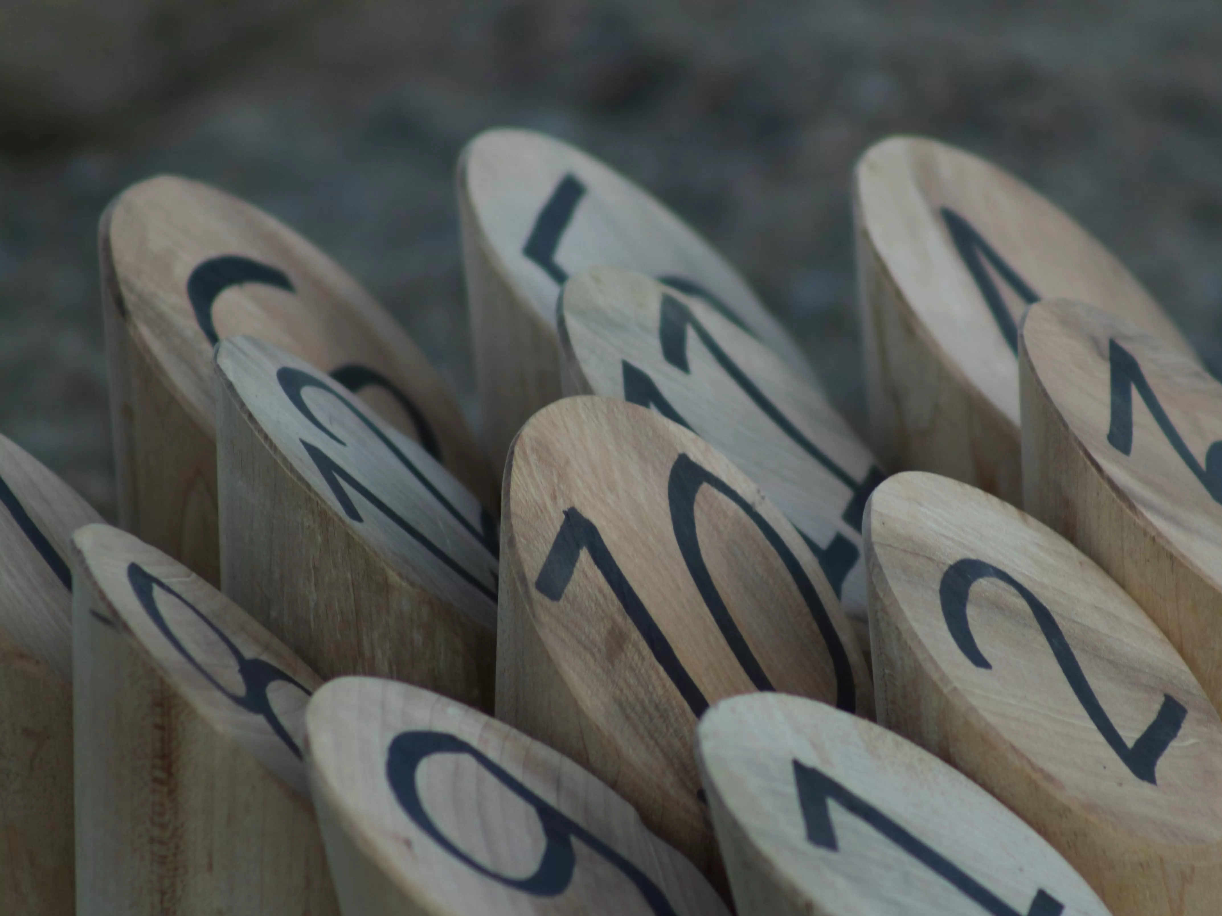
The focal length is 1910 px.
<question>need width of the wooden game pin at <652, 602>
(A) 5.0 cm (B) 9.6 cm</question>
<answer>A</answer>
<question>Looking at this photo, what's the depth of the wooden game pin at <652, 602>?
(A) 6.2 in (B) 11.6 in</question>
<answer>B</answer>
